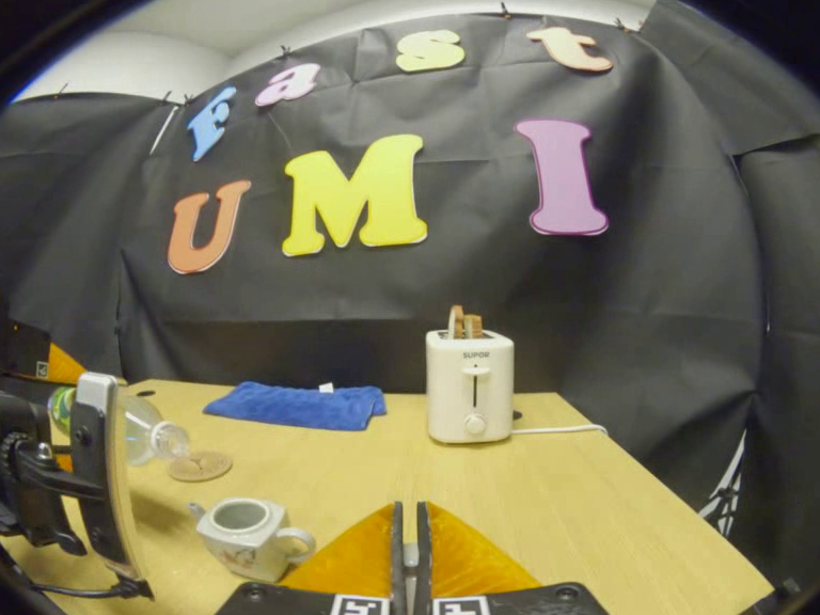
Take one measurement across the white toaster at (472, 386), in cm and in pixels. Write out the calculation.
True size ~ 12.0 cm
Opposite edges: (427, 386), (513, 386)
Size in the image = 513 - 427 = 86 px
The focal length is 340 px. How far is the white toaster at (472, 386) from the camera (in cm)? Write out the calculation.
Distance from the camera = focal length * true size / size in the image = 340 * 12.0 / 86 = 47.4 cm
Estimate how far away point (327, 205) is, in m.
0.70
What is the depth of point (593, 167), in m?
0.50
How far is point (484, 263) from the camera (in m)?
0.63
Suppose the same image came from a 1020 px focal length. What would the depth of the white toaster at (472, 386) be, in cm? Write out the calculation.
Distance from the camera = focal length * true size / size in the image = 1020 * 12.0 / 86 = 142.3 cm
